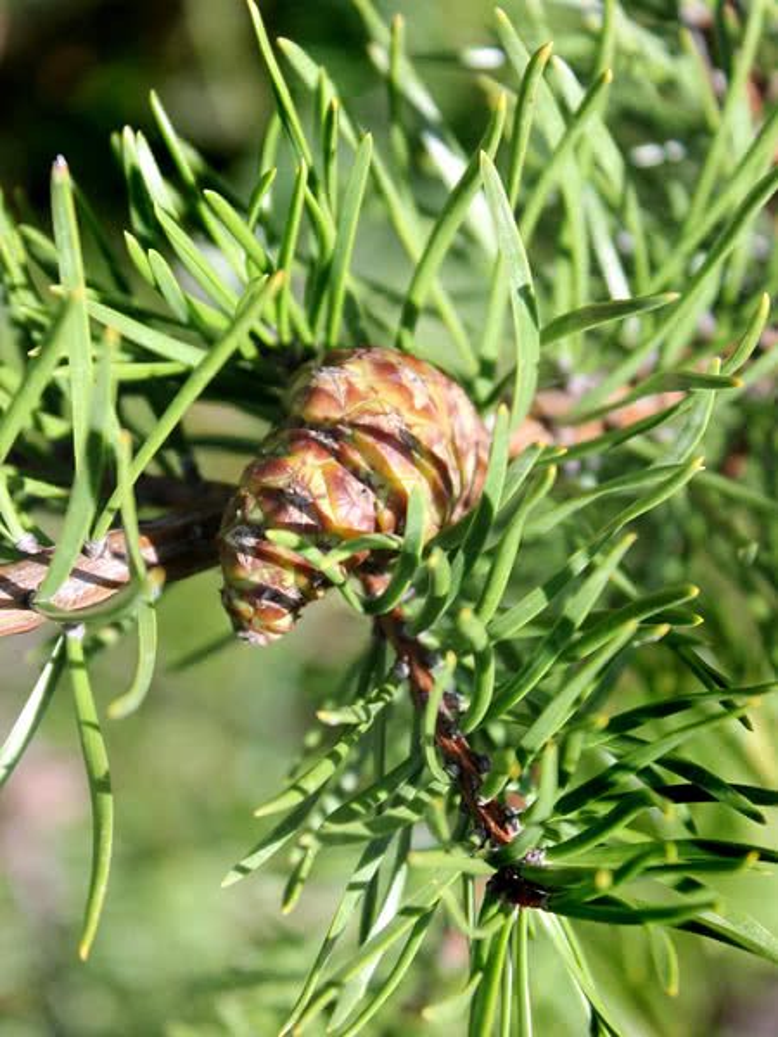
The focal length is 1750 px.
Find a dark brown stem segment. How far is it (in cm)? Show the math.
Location: (448, 726)
Edge pixels: (369, 574), (503, 844)
Size in pixels = sqrt((503 - 369)**2 + (844 - 574)**2) = 301 px
Real size ~ 3.1 cm
Distance from the camera = focal length * real size / size in pixels = 1750 * 3.1 / 301 = 18.0 cm
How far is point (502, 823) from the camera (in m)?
0.176
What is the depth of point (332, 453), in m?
0.181
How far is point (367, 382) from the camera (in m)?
0.187
